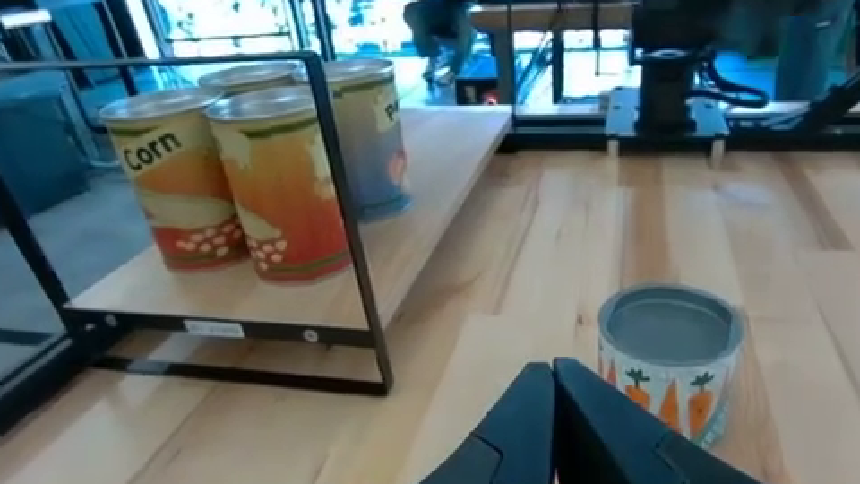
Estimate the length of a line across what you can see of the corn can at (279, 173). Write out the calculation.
True size ≈ 10.9 cm
Edges: (255, 93), (313, 279)
Size in the image = √((313 − 255)² + (279 − 93)²) = 195 px
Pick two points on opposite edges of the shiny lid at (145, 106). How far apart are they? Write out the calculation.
True size ≈ 6.6 cm
Edges: (99, 114), (221, 93)
Size in the image = √((221 − 99)² + (114 − 93)²) = 124 px
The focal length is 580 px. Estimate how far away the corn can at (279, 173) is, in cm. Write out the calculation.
Distance = focal length × true size ÷ size in the image = 580 × 10.9 ÷ 195 = 32.4 cm
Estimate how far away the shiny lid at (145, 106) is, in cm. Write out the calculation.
Distance = focal length × true size ÷ size in the image = 580 × 6.6 ÷ 124 = 30.9 cm
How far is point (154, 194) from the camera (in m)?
0.336
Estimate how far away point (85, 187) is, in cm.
288.5
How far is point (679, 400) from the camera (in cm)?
24.8
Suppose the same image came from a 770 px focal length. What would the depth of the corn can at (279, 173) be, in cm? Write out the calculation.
Distance = focal length × true size ÷ size in the image = 770 × 10.9 ÷ 195 = 43.0 cm
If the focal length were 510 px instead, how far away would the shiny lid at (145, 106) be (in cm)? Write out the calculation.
Distance = focal length × true size ÷ size in the image = 510 × 6.6 ÷ 124 = 27.1 cm
